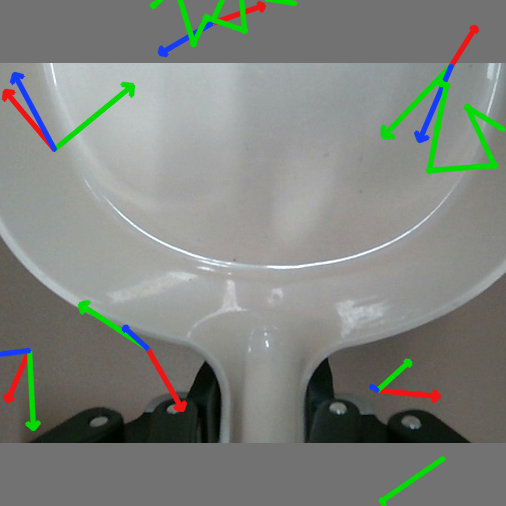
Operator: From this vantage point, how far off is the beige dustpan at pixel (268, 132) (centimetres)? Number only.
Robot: 19.8
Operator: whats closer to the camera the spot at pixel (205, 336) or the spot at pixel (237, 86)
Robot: spot at pixel (205, 336)
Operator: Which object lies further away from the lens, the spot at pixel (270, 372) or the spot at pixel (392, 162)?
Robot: spot at pixel (392, 162)
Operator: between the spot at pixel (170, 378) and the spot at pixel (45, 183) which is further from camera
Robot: spot at pixel (170, 378)
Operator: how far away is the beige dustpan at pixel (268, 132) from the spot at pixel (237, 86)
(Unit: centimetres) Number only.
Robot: 2.6
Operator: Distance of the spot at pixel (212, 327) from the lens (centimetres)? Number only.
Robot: 16.1
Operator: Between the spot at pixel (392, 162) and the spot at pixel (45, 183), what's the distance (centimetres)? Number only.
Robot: 15.4
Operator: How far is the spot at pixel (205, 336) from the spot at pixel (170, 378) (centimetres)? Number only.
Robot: 14.7
